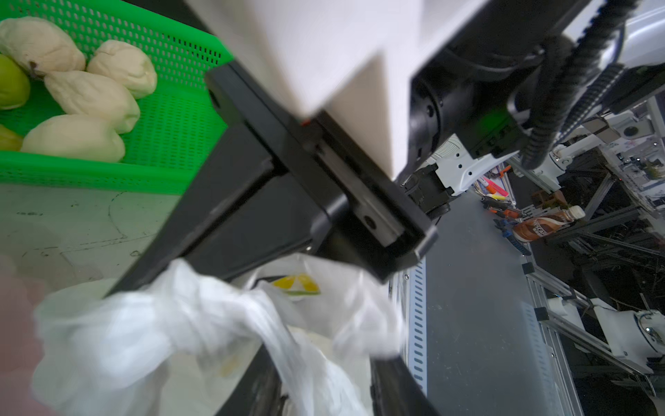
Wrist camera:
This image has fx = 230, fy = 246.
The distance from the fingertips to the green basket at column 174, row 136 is 40.1 cm.
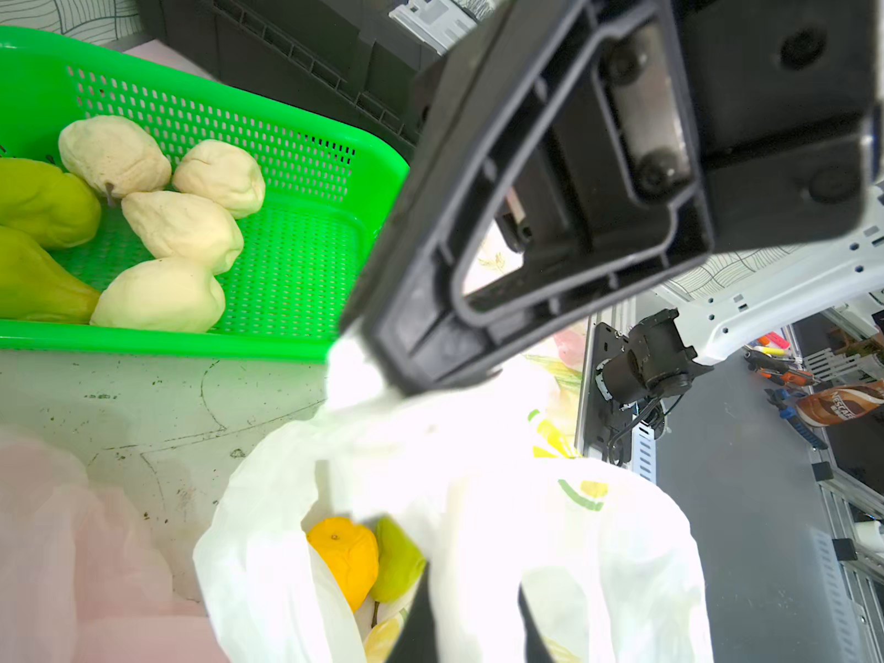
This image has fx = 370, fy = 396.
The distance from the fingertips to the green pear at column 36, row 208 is 40.2 cm.
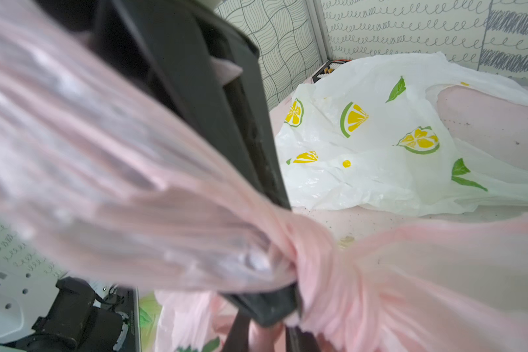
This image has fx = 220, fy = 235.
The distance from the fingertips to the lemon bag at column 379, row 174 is 24.1 cm.
